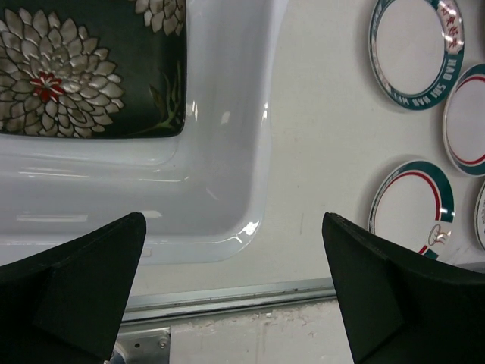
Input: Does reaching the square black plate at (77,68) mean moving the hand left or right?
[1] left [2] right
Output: 1
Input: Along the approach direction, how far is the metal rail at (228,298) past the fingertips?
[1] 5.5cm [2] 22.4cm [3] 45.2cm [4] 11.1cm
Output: 1
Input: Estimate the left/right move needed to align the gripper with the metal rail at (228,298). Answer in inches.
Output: Left 0.6in
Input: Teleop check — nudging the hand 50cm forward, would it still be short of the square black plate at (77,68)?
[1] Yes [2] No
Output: 2
